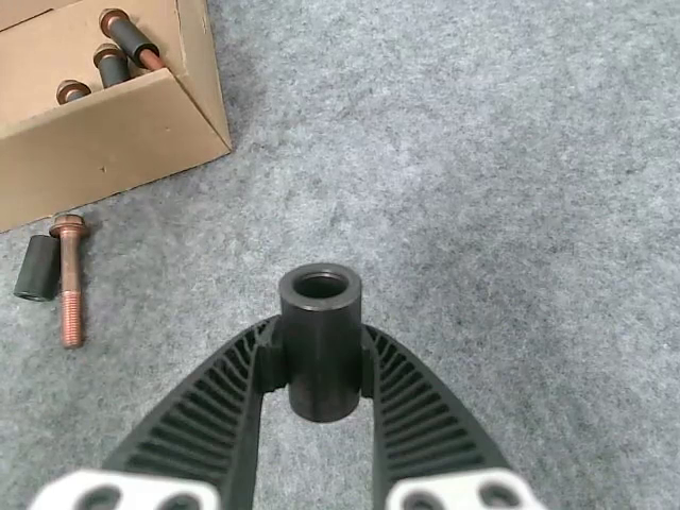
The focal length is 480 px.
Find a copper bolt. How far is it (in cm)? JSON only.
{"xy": [69, 227], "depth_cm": 26.7}
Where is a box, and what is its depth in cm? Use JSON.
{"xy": [142, 130], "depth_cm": 24.5}
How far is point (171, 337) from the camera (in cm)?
24.7
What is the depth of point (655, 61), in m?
0.255
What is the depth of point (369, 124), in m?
0.273
